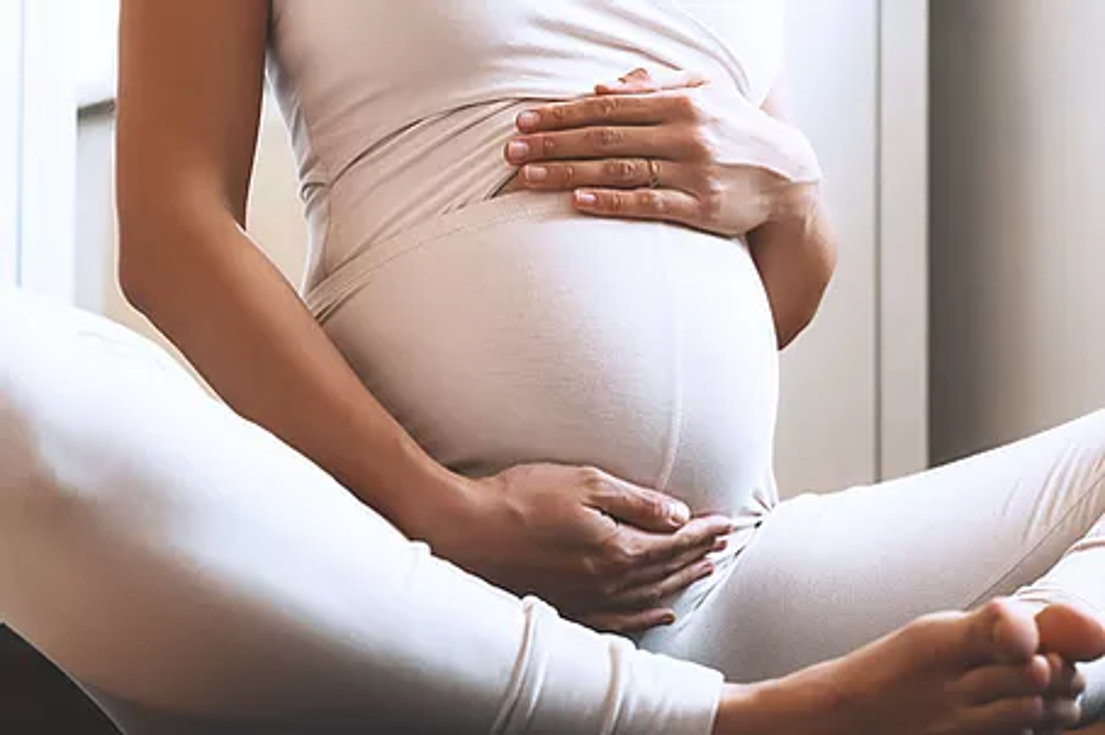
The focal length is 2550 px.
Q1. How much distance separates the camera from the waistband of leggings? Reply in plain English.
A1. Roughly 1.52 m from the viewpoint.

